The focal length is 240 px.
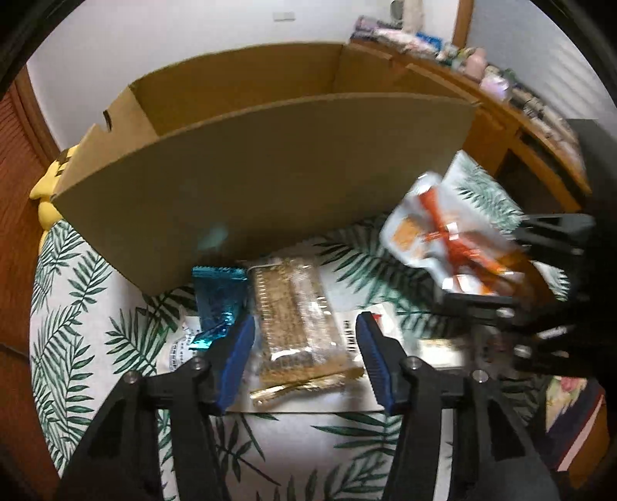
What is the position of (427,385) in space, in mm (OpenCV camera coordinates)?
(39, 41, 60)

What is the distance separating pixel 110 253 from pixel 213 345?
0.294ft

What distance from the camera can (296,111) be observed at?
0.301 ft

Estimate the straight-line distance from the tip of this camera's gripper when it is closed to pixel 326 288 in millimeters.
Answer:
48

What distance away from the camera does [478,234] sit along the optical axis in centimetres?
13.6

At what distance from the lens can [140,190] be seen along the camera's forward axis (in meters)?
0.087

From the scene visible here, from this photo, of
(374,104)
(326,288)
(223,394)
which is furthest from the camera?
(326,288)

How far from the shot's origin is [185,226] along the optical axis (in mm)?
122

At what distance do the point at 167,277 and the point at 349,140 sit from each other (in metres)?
0.154

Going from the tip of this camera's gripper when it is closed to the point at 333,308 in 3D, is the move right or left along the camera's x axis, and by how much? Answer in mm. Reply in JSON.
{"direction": "right", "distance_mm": 20}

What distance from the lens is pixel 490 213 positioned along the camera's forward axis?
0.229 meters

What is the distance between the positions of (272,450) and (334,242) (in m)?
0.166

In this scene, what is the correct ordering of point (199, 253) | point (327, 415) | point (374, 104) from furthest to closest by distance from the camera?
point (199, 253), point (327, 415), point (374, 104)

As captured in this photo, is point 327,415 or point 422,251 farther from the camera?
point 422,251

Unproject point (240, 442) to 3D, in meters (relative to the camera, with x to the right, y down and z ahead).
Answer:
(-0.043, 0.121, 0.114)

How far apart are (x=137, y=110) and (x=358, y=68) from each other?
28.6 cm

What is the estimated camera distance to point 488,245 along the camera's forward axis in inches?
5.22

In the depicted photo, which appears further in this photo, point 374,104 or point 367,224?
point 367,224

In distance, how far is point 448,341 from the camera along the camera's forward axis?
14.1cm

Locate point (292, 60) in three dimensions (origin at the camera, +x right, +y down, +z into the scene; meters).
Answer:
(-0.019, -0.264, 0.239)

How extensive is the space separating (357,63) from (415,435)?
0.363m

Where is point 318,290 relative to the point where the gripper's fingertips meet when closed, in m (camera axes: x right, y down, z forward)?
(0.008, -0.013, 0.017)

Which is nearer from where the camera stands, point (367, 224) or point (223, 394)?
point (223, 394)

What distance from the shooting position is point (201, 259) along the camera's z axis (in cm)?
15.5

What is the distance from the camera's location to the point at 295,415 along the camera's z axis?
0.417ft

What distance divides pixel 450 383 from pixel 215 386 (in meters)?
0.082

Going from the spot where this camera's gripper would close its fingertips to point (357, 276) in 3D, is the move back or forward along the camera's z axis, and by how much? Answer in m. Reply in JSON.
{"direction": "forward", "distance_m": 0.050}
